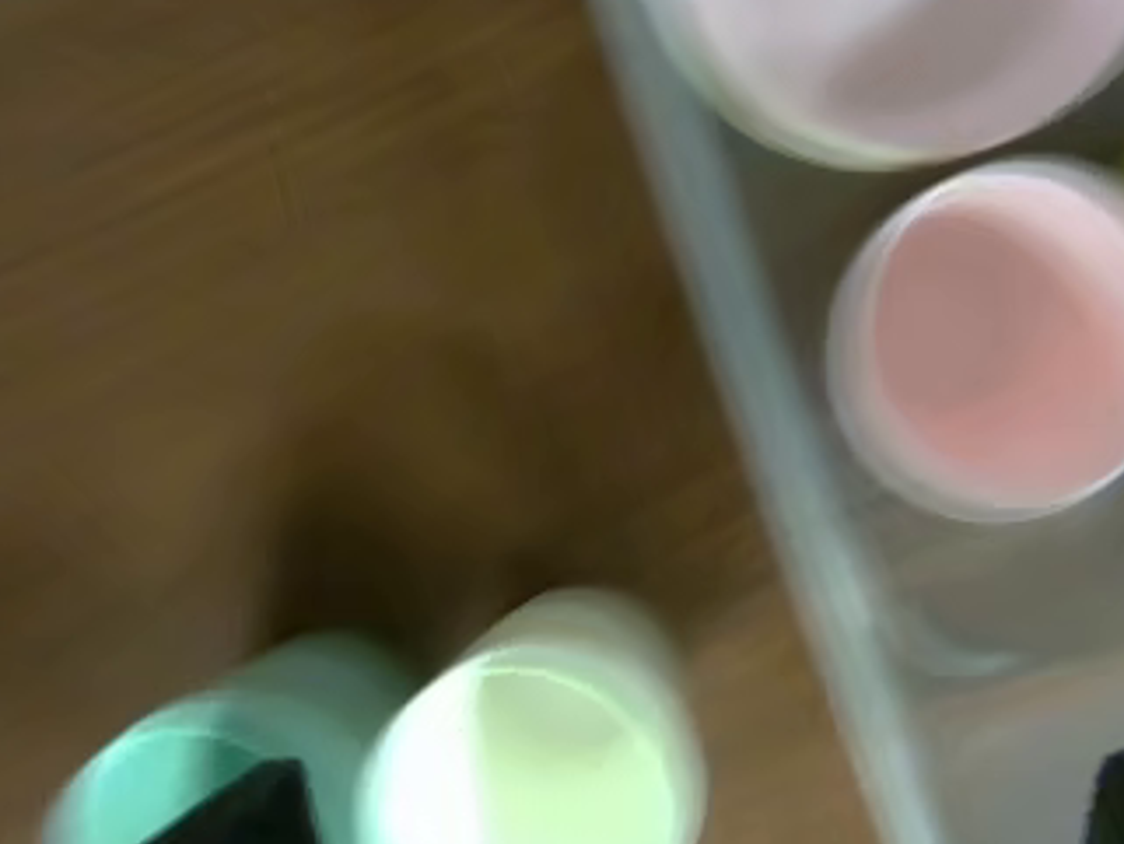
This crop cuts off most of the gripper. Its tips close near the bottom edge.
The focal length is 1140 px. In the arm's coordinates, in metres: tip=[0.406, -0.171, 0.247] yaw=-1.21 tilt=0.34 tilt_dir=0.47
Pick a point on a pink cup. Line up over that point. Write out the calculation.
Pink cup: at (1013, 355)
Where the gripper would land: (748, 427)
Gap right in the image: about 0.061 m
Gap up in the image: about 0.028 m
Image right, in the arm's axes = (cos(yaw), sin(yaw)) = (cos(-1.21), sin(-1.21)) = (0.353, -0.936)
Image up, in the arm's axes = (-sin(yaw), cos(yaw)) = (0.936, 0.353)
Move = gap right * image right + gap up * image up = 0.061 * (0.353, -0.936) + 0.028 * (0.936, 0.353) = (0.048, -0.047) m
Target = tip + move = (0.406, -0.171) + (0.048, -0.047) = (0.454, -0.218) m
Length of the move = sqrt(0.048^2 + (-0.047)^2) = 0.067 m
Lined up to begin with (within 0.02 m)? 0.067 >= 0.02, so no
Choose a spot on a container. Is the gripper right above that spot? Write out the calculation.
Container: at (540, 772)
Where the gripper would land: (748, 427)
Gap right in the image: about -0.050 m
Gap up in the image: about -0.078 m
Image right, in the arm's axes = (cos(yaw), sin(yaw)) = (cos(-1.21), sin(-1.21)) = (0.353, -0.936)
Image up, in the arm's axes = (-sin(yaw), cos(yaw)) = (0.936, 0.353)
Move = gap right * image right + gap up * image up = -0.050 * (0.353, -0.936) + (-0.078) * (0.936, 0.353) = (-0.091, 0.019) m
Target = tip + move = (0.406, -0.171) + (-0.091, 0.019) = (0.315, -0.152) m
Length of the move = sqrt((-0.091)^2 + 0.019^2) = 0.093 m
Lined up (within 0.02 m)? 0.093 >= 0.02, so no
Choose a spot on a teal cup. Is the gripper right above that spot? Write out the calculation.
Teal cup: at (306, 705)
Where the gripper would land: (748, 427)
Gap right in the image: about -0.112 m
Gap up in the image: about -0.066 m
Image right, in the arm's axes = (cos(yaw), sin(yaw)) = (cos(-1.21), sin(-1.21)) = (0.353, -0.936)
Image up, in the arm's axes = (-sin(yaw), cos(yaw)) = (0.936, 0.353)
Move = gap right * image right + gap up * image up = -0.112 * (0.353, -0.936) + (-0.066) * (0.936, 0.353) = (-0.101, 0.082) m
Target = tip + move = (0.406, -0.171) + (-0.101, 0.082) = (0.305, -0.089) m
Length of the move = sqrt((-0.101)^2 + 0.082^2) = 0.130 m
Lined up (within 0.02 m)? 0.130 >= 0.02, so no
